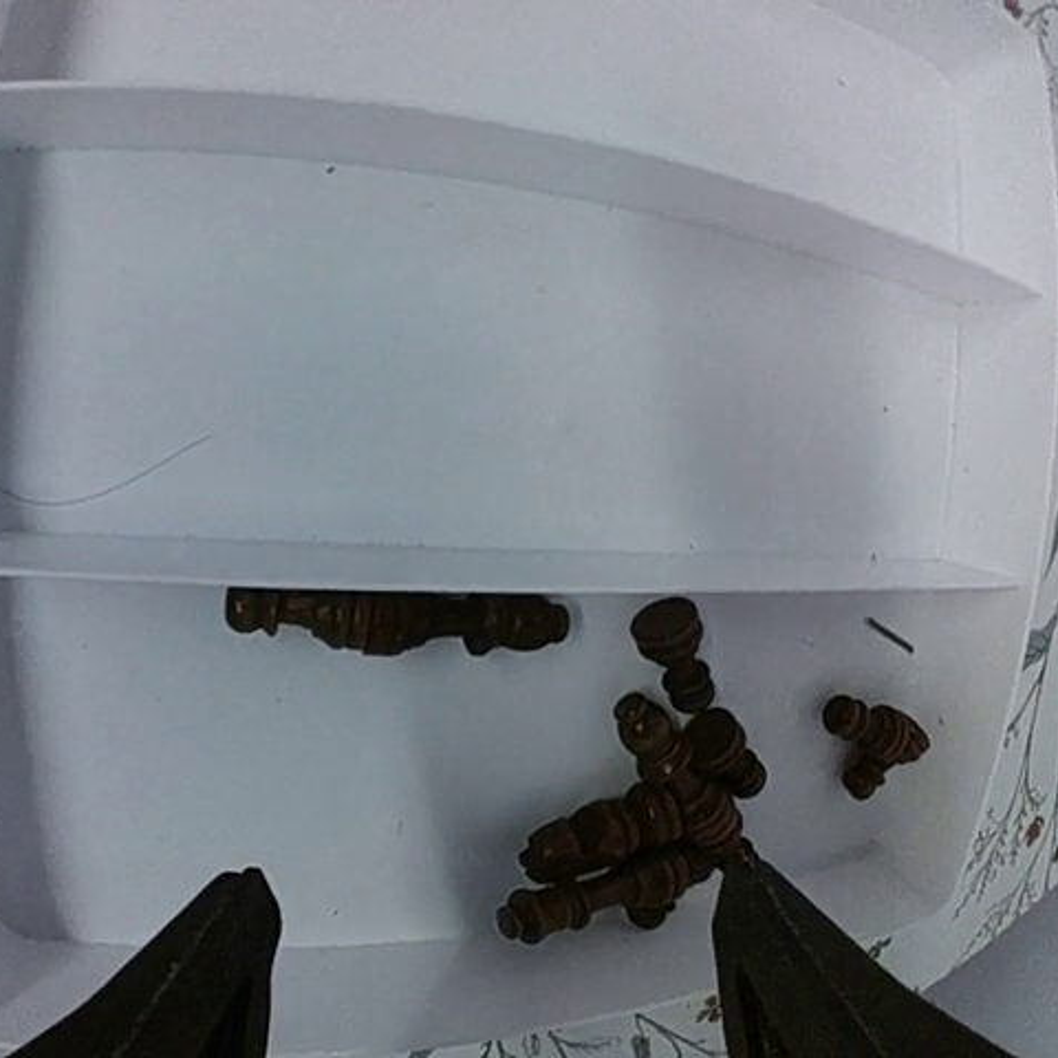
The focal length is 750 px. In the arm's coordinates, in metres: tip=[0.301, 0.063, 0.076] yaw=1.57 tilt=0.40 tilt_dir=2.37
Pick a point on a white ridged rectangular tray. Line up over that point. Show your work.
White ridged rectangular tray: pixel (607, 307)
Spot straight below the gripper: (401, 721)
Error right in the picture ≈ 0.049 m
Error up in the picture ≈ 0.087 m
Picture right, in the arm's axes = (cos(yaw), sin(yaw)) = (cos(1.57), sin(1.57)) = (0.001, 1.000)
Picture up, in the arm's axes = (-sin(yaw), cos(yaw)) = (-1.000, 0.001)
Move = error right * picture right + error up * picture up = 0.049 * (0.001, 1.000) + 0.087 * (-1.000, 0.001) = (-0.087, 0.049) m
Target = tip + move = (0.301, 0.063) + (-0.087, 0.049) = (0.214, 0.112) m
Distance to move = sqrt((-0.087)^2 + 0.049^2) = 0.100 m
Lined up already (within 0.02 m)? 0.100 >= 0.02, so no
